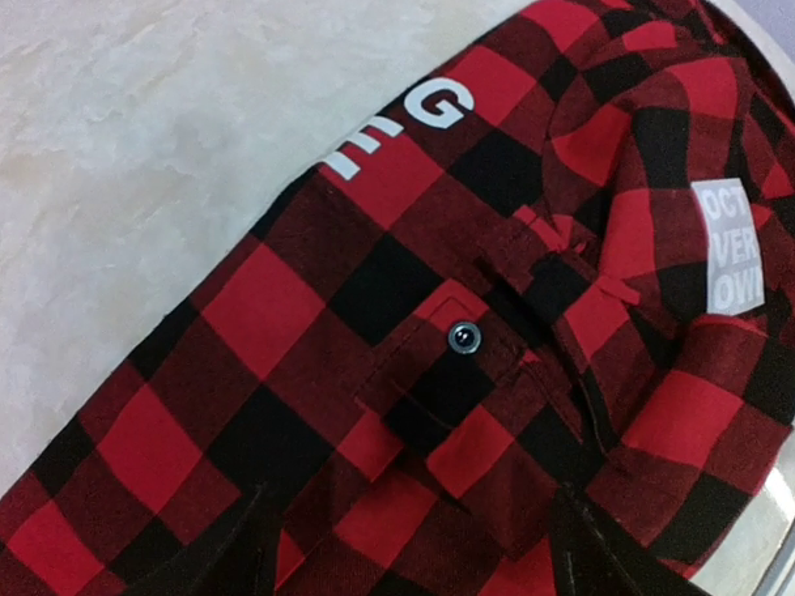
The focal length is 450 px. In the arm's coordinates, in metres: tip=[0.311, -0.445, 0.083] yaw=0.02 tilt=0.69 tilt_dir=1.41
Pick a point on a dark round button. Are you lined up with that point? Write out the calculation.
Dark round button: pixel (463, 339)
Spot straight below the gripper: (387, 462)
Offset right in the picture ≈ 0.026 m
Offset up in the picture ≈ 0.046 m
Picture right, in the arm's axes = (cos(yaw), sin(yaw)) = (cos(0.02), sin(0.02)) = (1.000, 0.020)
Picture up, in the arm's axes = (-sin(yaw), cos(yaw)) = (-0.020, 1.000)
Move = offset right * picture right + offset up * picture up = 0.026 * (1.000, 0.020) + 0.046 * (-0.020, 1.000) = (0.025, 0.047) m
Goal = tip + move = (0.311, -0.445) + (0.025, 0.047) = (0.336, -0.398) m
Length of the move = sqrt(0.025^2 + 0.047^2) = 0.053 m
Lined up (within 0.02 m)? 0.053 >= 0.02, so no
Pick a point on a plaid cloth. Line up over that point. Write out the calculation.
Plaid cloth: pixel (515, 199)
Spot straight below the gripper: (387, 462)
Offset right in the picture ≈ 0.054 m
Offset up in the picture ≈ 0.108 m
Picture right, in the arm's axes = (cos(yaw), sin(yaw)) = (cos(0.02), sin(0.02)) = (1.000, 0.020)
Picture up, in the arm's axes = (-sin(yaw), cos(yaw)) = (-0.020, 1.000)
Move = offset right * picture right + offset up * picture up = 0.054 * (1.000, 0.020) + 0.108 * (-0.020, 1.000) = (0.052, 0.109) m
Goal = tip + move = (0.311, -0.445) + (0.052, 0.109) = (0.363, -0.336) m
Length of the move = sqrt(0.052^2 + 0.109^2) = 0.121 m
Lined up already (within 0.02 m)? 0.121 >= 0.02, so no
